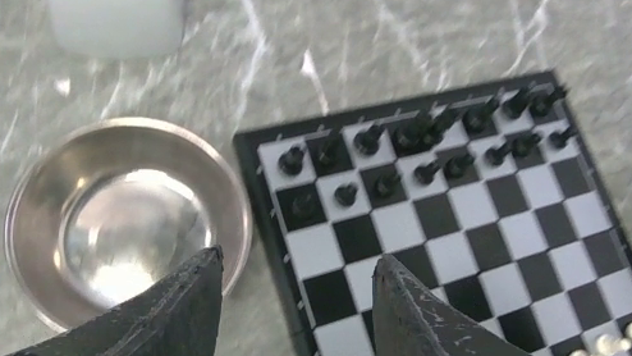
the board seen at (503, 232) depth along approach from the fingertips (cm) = 16
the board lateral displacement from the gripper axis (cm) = 14 to the right
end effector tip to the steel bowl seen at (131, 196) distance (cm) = 25
